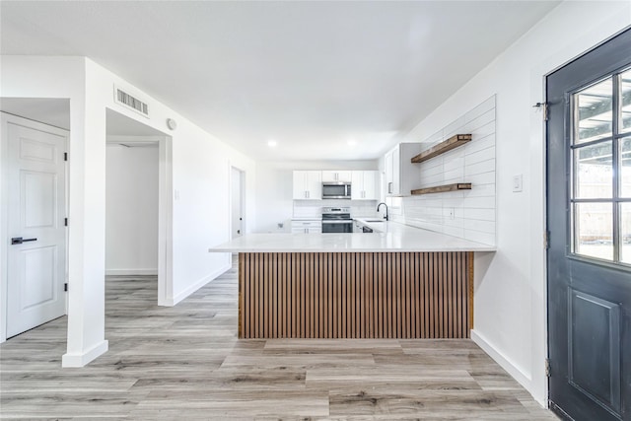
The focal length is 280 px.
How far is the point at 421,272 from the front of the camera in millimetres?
2576

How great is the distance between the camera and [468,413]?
64.7 inches

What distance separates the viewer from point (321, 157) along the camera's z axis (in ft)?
20.9

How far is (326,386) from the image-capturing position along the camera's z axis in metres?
1.88

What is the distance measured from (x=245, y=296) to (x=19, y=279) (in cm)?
218

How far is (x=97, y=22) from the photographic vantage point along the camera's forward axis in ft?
5.65

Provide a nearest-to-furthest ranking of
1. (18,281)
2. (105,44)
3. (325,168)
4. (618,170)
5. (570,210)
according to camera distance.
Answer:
(618,170), (570,210), (105,44), (18,281), (325,168)

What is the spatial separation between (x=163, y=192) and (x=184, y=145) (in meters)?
0.70

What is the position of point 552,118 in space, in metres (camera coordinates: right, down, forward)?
(1.38, -0.53, 1.62)

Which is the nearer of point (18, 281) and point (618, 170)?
point (618, 170)

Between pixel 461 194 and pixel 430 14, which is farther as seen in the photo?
pixel 461 194

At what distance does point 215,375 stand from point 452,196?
2662mm

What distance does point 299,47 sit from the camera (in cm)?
195

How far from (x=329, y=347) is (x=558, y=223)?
188cm

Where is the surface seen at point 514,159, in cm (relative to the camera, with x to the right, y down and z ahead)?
(139, -36, 194)

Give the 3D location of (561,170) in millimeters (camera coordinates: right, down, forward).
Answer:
(1374, -226, 1557)

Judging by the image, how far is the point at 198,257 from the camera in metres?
4.07

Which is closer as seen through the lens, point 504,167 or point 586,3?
point 586,3

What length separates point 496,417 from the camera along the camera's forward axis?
5.29 ft

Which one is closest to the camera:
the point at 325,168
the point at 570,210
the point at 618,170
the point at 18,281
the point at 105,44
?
the point at 618,170

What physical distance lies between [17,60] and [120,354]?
2.45 m

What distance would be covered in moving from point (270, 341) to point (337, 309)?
2.22ft

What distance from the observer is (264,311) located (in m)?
2.61
